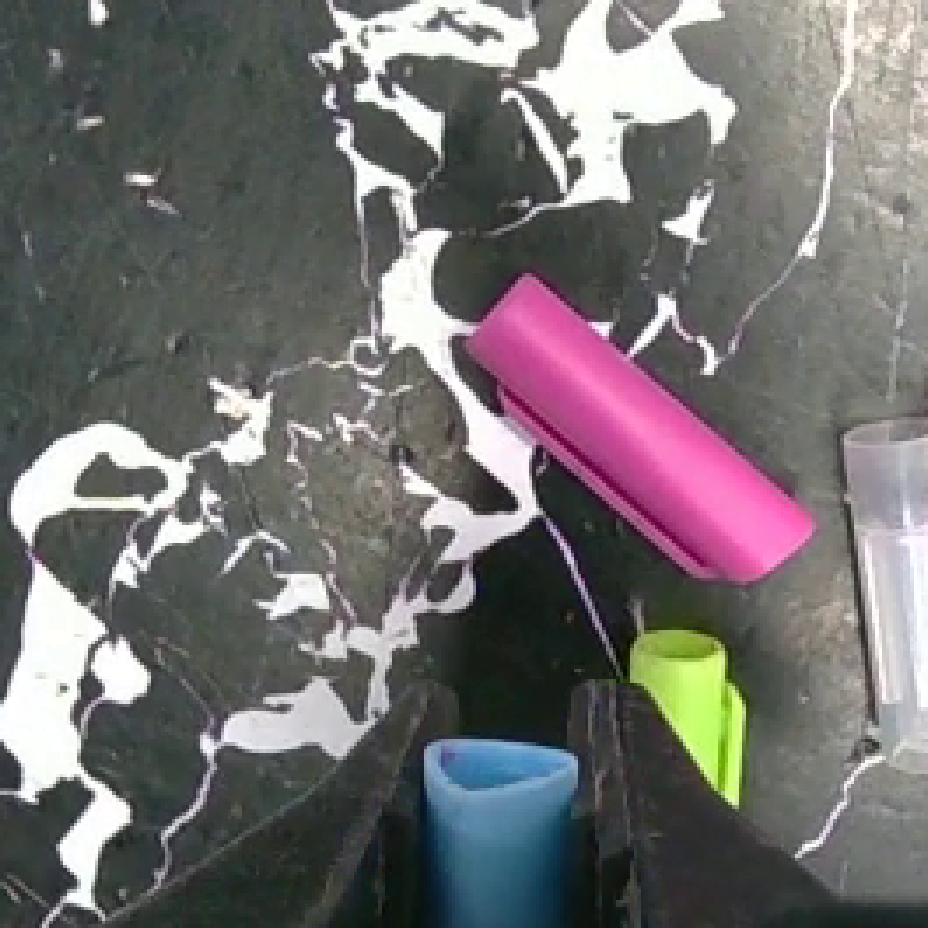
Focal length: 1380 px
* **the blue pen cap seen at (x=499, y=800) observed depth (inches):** 4.4
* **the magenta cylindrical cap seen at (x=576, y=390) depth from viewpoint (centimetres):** 14.6
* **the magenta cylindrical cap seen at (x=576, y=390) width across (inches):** 0.6
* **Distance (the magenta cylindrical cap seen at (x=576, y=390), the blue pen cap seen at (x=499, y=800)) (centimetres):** 5.0
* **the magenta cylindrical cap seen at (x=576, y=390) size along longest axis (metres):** 0.040
